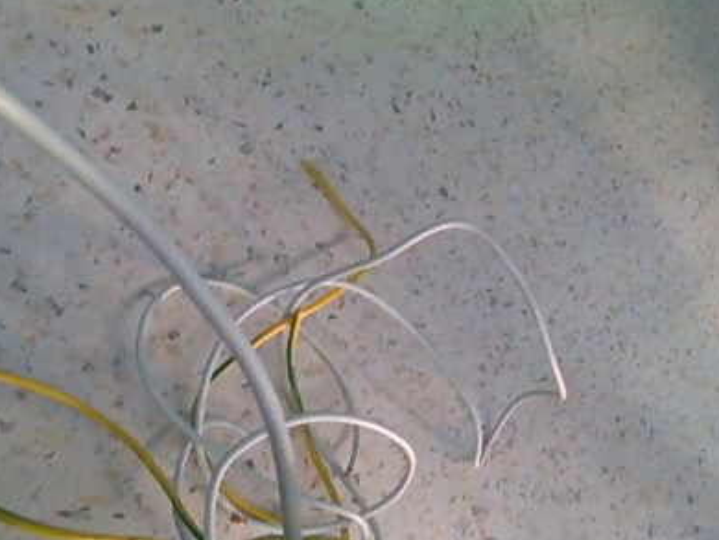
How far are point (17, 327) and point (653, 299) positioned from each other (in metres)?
0.237

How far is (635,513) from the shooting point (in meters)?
0.243

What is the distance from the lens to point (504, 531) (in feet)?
0.675

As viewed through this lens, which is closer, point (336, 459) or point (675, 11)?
point (336, 459)

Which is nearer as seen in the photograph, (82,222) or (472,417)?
(82,222)

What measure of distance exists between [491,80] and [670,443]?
0.147 m

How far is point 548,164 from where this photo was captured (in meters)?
0.277

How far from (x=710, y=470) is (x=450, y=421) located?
0.428 feet

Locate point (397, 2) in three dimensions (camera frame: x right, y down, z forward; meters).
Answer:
(0.012, -0.091, 0.254)

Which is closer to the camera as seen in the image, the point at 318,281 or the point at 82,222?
the point at 82,222

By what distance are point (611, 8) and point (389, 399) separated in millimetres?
241

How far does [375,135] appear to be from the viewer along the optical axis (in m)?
0.226

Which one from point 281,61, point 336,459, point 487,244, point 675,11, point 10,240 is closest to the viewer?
point 10,240

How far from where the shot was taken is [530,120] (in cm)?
27.9

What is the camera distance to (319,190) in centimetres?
20.5

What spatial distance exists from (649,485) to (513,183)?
0.114 meters

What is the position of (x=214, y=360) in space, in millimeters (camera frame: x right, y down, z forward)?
(-34, 21, 166)

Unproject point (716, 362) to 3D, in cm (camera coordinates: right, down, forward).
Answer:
(14.4, 3.8, 30.4)

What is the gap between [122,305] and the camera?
0.520ft

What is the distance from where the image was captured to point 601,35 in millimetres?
334

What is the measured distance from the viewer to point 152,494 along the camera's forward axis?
148mm

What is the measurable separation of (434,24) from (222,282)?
13.9 cm

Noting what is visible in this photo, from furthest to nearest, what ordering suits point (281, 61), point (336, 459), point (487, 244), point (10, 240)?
point (487, 244) > point (281, 61) > point (336, 459) > point (10, 240)
